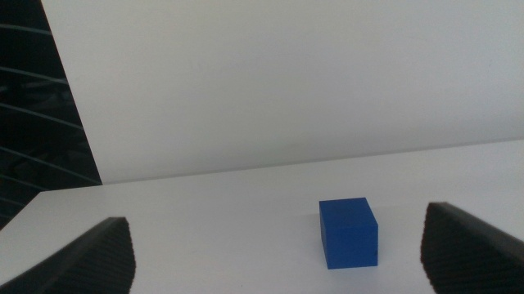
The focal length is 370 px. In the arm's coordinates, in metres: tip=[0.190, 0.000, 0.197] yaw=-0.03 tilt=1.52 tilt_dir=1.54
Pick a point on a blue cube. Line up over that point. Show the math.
Blue cube: at (349, 233)
Going straight down, the gripper lands: below the picture
Gap right in the picture: about 0.067 m
Gap up in the picture: about 0.189 m
Picture right, in the arm's axes = (cos(yaw), sin(yaw)) = (cos(-0.03), sin(-0.03)) = (1.000, -0.030)
Picture up, in the arm's axes = (-sin(yaw), cos(yaw)) = (0.030, 1.000)
Move = gap right * picture right + gap up * picture up = 0.067 * (1.000, -0.030) + 0.189 * (0.030, 1.000) = (0.073, 0.187) m
Target = tip + move = (0.190, 0.000) + (0.073, 0.187) = (0.263, 0.187) m
Length of the move = sqrt(0.073^2 + 0.187^2) = 0.201 m
Lined up before the move (within 0.02 m)? 0.201 >= 0.02, so no
